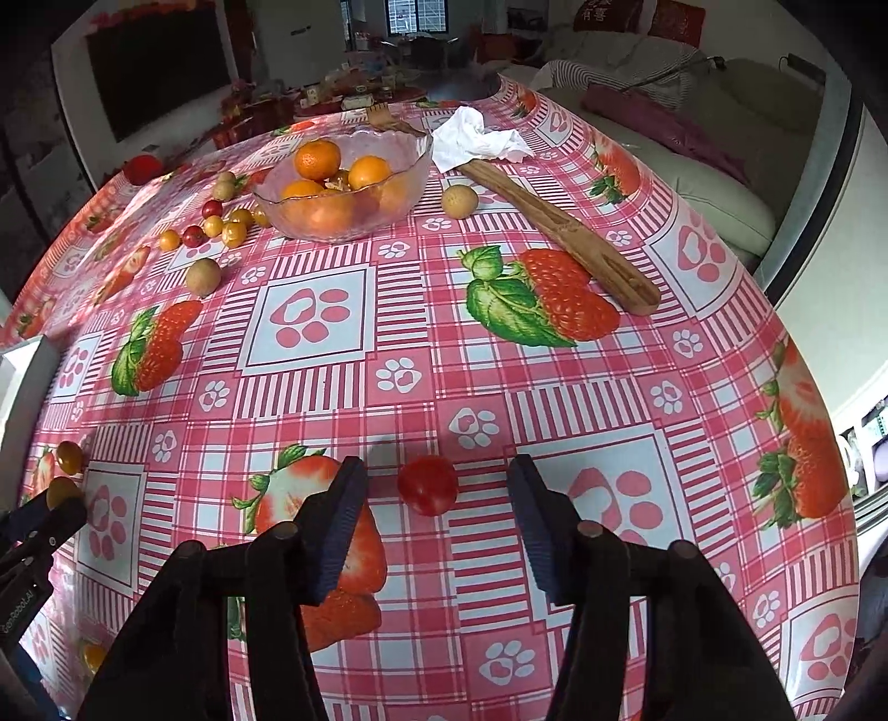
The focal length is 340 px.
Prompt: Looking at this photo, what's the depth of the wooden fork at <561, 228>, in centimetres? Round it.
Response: The camera is 20 centimetres from the wooden fork at <561, 228>.

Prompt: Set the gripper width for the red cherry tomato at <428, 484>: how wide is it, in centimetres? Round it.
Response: Close to 2 centimetres.

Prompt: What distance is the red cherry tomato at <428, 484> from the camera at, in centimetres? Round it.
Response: Somewhere near 11 centimetres.

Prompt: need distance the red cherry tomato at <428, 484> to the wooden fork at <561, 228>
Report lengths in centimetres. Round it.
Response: approx 18 centimetres

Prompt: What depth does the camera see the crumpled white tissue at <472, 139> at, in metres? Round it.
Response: About 0.25 metres from the camera.

